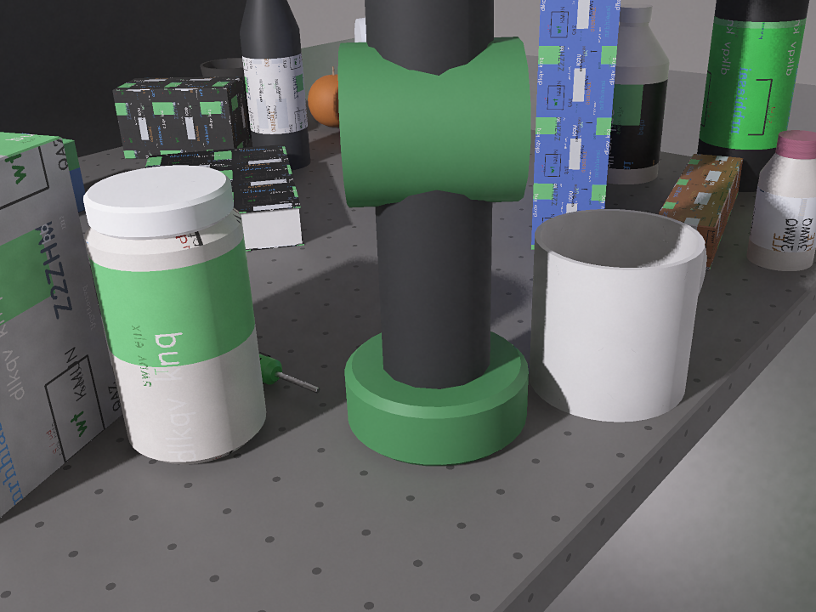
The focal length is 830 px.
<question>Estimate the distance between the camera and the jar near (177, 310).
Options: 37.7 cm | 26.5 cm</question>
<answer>37.7 cm</answer>
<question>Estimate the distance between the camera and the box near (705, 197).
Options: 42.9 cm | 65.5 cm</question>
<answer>65.5 cm</answer>
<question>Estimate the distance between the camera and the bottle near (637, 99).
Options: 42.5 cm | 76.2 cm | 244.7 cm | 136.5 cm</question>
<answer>76.2 cm</answer>
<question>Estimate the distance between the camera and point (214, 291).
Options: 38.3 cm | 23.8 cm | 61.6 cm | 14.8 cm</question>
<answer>38.3 cm</answer>
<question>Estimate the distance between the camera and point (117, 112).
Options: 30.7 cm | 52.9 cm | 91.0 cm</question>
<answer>91.0 cm</answer>
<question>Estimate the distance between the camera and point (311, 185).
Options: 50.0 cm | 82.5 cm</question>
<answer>82.5 cm</answer>
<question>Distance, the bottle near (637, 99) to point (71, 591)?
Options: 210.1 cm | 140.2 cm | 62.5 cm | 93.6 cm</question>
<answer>62.5 cm</answer>
